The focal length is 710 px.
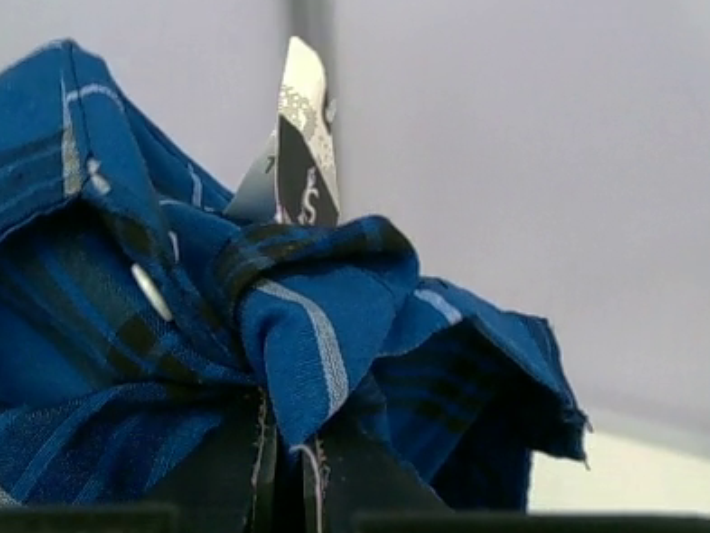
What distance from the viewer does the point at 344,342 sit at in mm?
111

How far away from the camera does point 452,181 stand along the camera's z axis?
0.670m

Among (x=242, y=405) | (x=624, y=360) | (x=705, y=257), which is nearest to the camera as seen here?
(x=242, y=405)

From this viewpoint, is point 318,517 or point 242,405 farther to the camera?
point 242,405

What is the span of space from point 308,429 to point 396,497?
2.4 centimetres

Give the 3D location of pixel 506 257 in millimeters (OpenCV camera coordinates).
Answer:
(149, -8, 709)

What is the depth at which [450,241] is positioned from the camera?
0.718 meters

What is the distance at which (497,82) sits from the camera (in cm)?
59.0

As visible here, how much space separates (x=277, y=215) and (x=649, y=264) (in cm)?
58.6

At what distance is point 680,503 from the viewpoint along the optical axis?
28.86 inches

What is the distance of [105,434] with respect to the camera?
0.423ft

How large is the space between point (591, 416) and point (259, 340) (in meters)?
0.772

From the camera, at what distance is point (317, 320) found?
11.2 cm

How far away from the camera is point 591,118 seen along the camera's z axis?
23.07 inches

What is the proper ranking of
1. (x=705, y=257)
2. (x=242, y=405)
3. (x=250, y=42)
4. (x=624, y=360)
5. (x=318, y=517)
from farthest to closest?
(x=624, y=360), (x=705, y=257), (x=250, y=42), (x=242, y=405), (x=318, y=517)

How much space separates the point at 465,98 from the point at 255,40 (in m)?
0.184

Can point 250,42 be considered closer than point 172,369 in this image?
No

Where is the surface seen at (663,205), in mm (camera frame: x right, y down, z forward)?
(262, -52, 618)

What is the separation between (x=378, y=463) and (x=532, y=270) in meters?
0.641

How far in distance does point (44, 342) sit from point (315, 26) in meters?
0.508

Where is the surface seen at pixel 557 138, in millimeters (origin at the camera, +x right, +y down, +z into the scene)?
(169, -107, 607)

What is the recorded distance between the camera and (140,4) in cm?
42.5
